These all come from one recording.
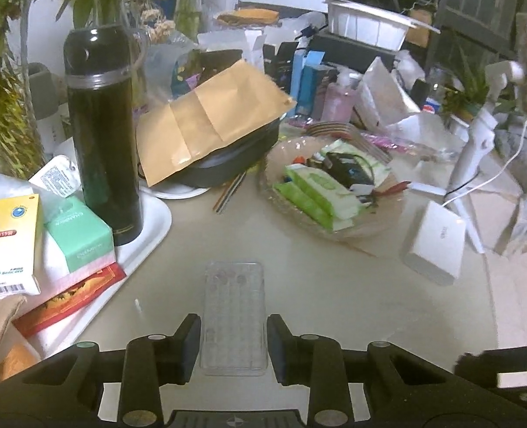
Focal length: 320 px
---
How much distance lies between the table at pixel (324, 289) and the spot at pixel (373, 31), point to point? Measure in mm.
The spot at pixel (373, 31) lies at a distance from the table at pixel (324, 289) of about 659mm.
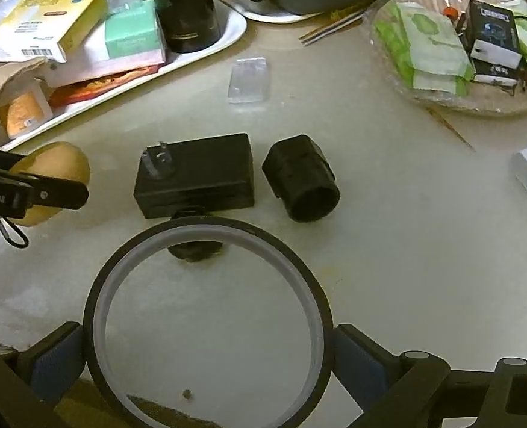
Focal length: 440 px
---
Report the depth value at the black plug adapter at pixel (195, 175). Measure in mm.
The depth of the black plug adapter at pixel (195, 175) is 318mm.
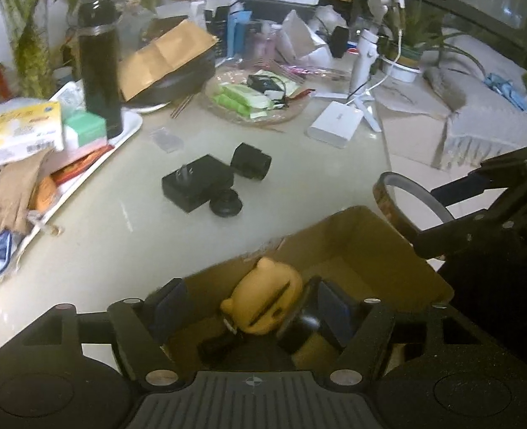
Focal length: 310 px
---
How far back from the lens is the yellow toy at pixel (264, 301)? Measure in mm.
The camera is separated from the yellow toy at pixel (264, 301) by 251mm.
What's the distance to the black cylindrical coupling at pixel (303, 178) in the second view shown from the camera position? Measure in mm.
The black cylindrical coupling at pixel (303, 178) in the second view shown lies at roughly 293mm from the camera.
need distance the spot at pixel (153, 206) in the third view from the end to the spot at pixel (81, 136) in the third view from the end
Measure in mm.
Straight-line distance, the spot at pixel (153, 206) in the third view from the end to the spot at pixel (81, 136) in the third view from the end: 146mm.
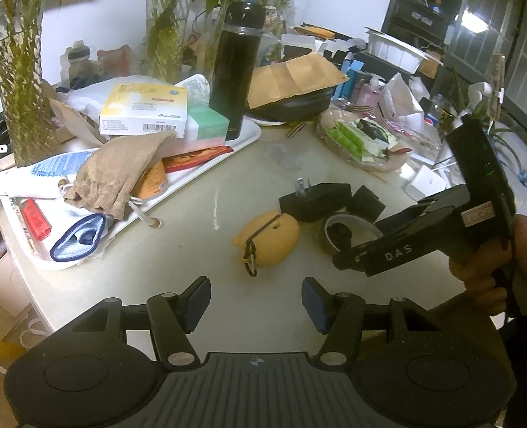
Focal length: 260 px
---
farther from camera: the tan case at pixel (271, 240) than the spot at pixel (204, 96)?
No.
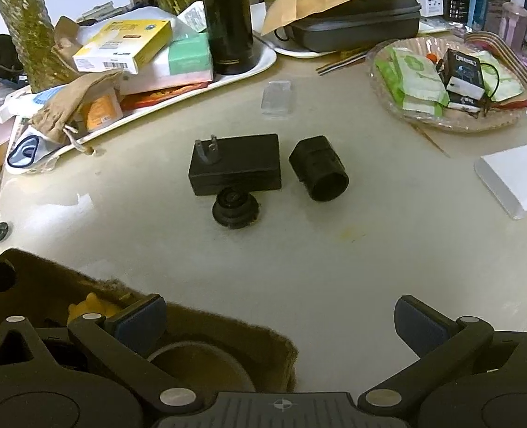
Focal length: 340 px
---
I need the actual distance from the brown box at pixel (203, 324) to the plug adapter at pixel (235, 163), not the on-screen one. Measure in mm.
The distance separating the brown box at pixel (203, 324) and the plug adapter at pixel (235, 163) is roughly 174mm.
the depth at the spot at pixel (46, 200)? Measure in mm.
From the viewpoint of this photo, the spot at pixel (46, 200) is 370mm away.
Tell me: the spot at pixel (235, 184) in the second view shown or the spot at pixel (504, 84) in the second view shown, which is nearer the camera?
The spot at pixel (235, 184) in the second view shown and the spot at pixel (504, 84) in the second view shown differ in depth, and the closer of them is the spot at pixel (235, 184) in the second view shown.
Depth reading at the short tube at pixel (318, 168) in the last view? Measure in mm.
By my estimate, the short tube at pixel (318, 168) in the last view is 295mm from the camera.
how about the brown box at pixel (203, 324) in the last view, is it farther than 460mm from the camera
No.
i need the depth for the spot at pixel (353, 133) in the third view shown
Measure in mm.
The camera is separated from the spot at pixel (353, 133) in the third view shown by 597mm.
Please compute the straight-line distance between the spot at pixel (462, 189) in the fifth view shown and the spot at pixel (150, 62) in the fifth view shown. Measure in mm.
The estimated distance from the spot at pixel (150, 62) in the fifth view shown to the spot at pixel (462, 189) in the fifth view shown is 408mm.
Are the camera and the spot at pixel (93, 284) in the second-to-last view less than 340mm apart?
Yes.
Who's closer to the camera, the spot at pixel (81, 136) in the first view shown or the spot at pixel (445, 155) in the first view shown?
The nearer to the camera, of the spot at pixel (81, 136) in the first view shown and the spot at pixel (445, 155) in the first view shown, is the spot at pixel (81, 136) in the first view shown.
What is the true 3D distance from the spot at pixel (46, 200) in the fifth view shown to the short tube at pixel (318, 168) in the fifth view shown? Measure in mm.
As the crow flies, the spot at pixel (46, 200) in the fifth view shown to the short tube at pixel (318, 168) in the fifth view shown is 323mm.
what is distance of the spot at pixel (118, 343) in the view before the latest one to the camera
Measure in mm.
The spot at pixel (118, 343) in the view before the latest one appears at a camera distance of 59mm.
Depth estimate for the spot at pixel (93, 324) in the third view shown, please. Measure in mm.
The depth at the spot at pixel (93, 324) in the third view shown is 82mm.
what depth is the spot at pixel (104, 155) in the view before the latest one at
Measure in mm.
The spot at pixel (104, 155) in the view before the latest one has a depth from the camera of 232mm.
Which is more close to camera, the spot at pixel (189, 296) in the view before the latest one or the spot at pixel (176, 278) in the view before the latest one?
Comparing the spot at pixel (189, 296) in the view before the latest one with the spot at pixel (176, 278) in the view before the latest one, the nearer to the camera is the spot at pixel (189, 296) in the view before the latest one.
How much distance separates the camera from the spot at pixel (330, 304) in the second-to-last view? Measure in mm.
Seen from the camera, the spot at pixel (330, 304) in the second-to-last view lies at a depth of 102mm.
